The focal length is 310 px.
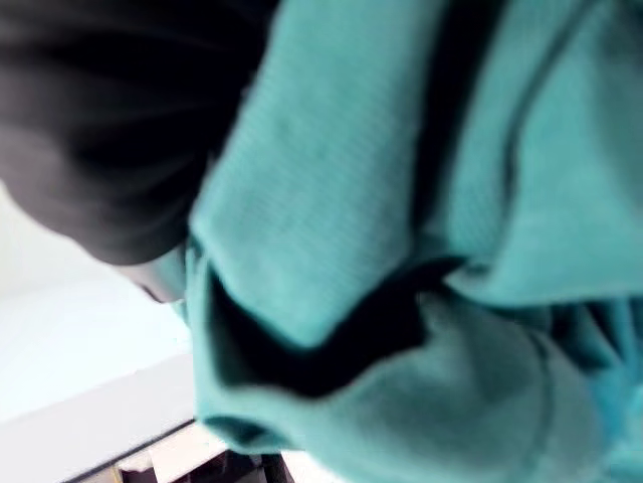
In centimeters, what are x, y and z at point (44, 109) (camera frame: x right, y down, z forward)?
(-4.8, -2.7, 5.6)

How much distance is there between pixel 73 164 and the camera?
0.06 metres

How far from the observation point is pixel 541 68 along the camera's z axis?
0.04 m

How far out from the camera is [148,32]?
55 mm

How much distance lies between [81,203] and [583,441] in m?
0.10

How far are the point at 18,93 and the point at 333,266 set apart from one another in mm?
62

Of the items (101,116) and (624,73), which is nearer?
(624,73)

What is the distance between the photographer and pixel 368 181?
0.04 meters

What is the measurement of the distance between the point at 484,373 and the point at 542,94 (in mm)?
40

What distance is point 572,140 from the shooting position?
1.50 inches

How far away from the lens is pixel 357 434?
0.05 metres

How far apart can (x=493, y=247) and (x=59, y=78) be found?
0.08 m

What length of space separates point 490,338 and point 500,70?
39 mm

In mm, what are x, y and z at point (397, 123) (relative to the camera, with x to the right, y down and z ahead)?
(11, -18, 41)

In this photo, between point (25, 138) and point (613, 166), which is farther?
point (25, 138)

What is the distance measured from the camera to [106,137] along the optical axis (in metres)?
0.06

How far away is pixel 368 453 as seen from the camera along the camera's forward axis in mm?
48

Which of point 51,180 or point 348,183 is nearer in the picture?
point 348,183

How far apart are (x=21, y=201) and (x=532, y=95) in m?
0.10

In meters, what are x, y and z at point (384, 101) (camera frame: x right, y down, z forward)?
(0.009, -0.020, 0.040)

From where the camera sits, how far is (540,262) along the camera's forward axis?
0.147ft
